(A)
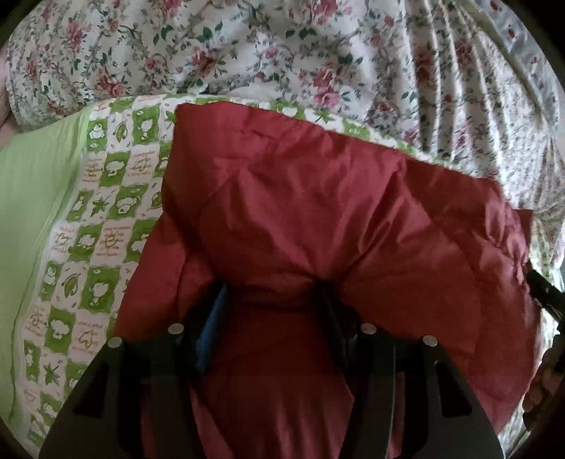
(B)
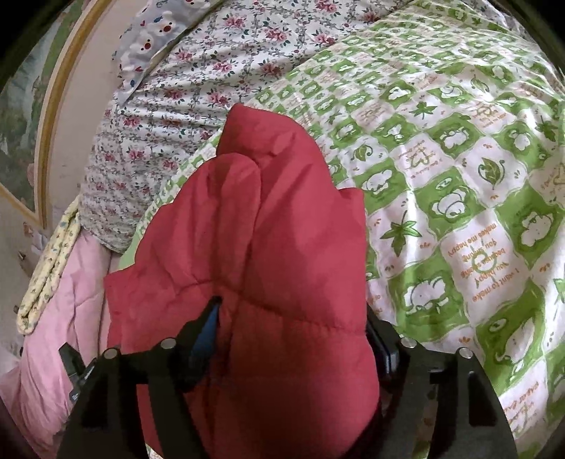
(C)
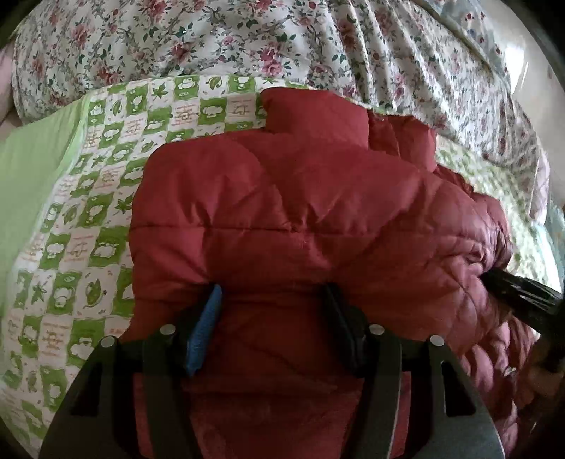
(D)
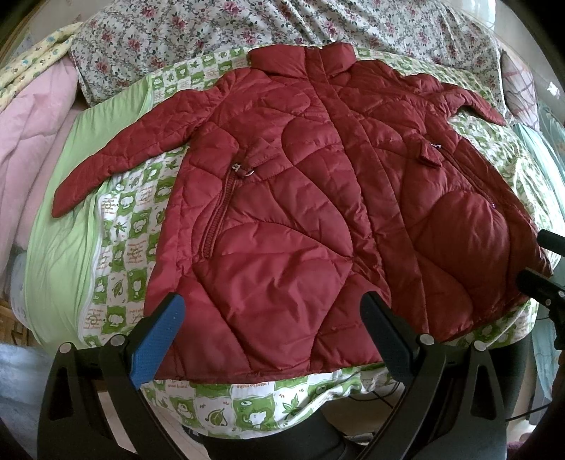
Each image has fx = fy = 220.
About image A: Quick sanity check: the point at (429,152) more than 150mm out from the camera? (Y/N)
Y
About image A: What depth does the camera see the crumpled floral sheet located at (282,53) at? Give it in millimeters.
166mm
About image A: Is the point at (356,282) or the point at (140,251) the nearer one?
The point at (356,282)
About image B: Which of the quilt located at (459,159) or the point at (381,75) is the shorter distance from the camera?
The quilt located at (459,159)
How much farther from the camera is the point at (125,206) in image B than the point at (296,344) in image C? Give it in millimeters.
514mm
